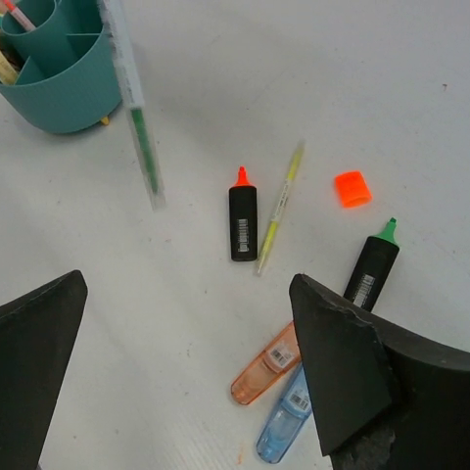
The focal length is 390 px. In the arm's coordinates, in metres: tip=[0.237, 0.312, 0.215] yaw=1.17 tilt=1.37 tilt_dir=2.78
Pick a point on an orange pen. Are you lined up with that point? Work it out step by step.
Orange pen: at (279, 356)
Where the gripper would land if it went straight down: (241, 366)
Error right in the image ≈ 0.032 m
Error up in the image ≈ 0.005 m
Image right, in the arm's axes = (cos(yaw), sin(yaw)) = (cos(1.17), sin(1.17)) = (0.390, 0.921)
Image up, in the arm's axes = (-sin(yaw), cos(yaw)) = (-0.921, 0.390)
Move = error right × image right + error up × image up = 0.032 × (0.390, 0.921) + 0.005 × (-0.921, 0.390) = (0.008, 0.031) m
Goal = tip + move = (0.237, 0.312) + (0.008, 0.031) = (0.245, 0.343) m
Length of the move = √(0.008² + 0.031²) = 0.032 m
Lined up (within 0.02 m)? 0.032 ≥ 0.02, so no
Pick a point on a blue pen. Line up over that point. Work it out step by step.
Blue pen: at (291, 413)
Where the gripper would land if it went straight down: (241, 366)
Error right in the image ≈ 0.038 m
Error up in the image ≈ -0.037 m
Image right, in the arm's axes = (cos(yaw), sin(yaw)) = (cos(1.17), sin(1.17)) = (0.390, 0.921)
Image up, in the arm's axes = (-sin(yaw), cos(yaw)) = (-0.921, 0.390)
Move = error right × image right + error up × image up = 0.038 × (0.390, 0.921) + (-0.037) × (-0.921, 0.390) = (0.049, 0.021) m
Goal = tip + move = (0.237, 0.312) + (0.049, 0.021) = (0.286, 0.333) m
Length of the move = √(0.049² + 0.021²) = 0.053 m
Lined up before moving (within 0.02 m)? 0.053 ≥ 0.02, so no
